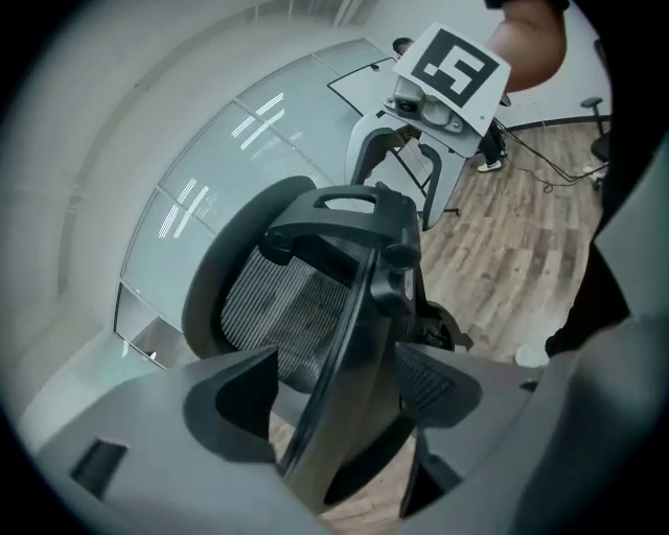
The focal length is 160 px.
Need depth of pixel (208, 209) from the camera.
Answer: Pixel (208, 209) sits about 111.6 centimeters away.
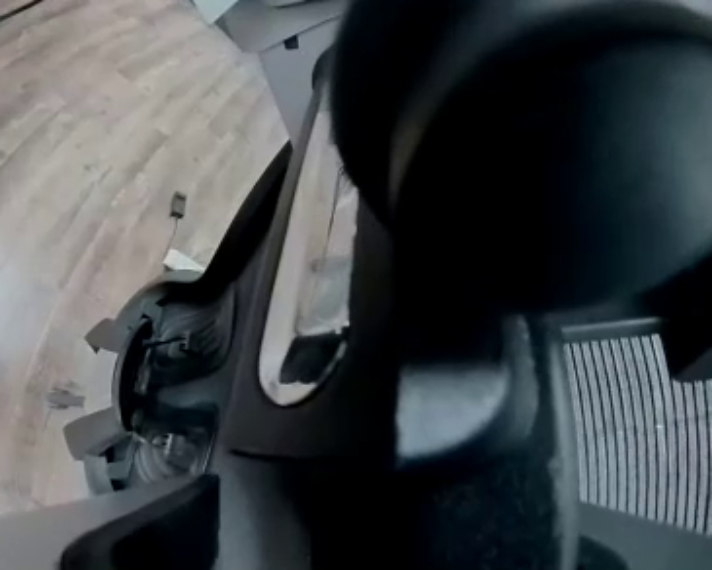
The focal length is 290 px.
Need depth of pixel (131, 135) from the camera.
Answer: Pixel (131, 135) sits about 87.7 centimeters away.
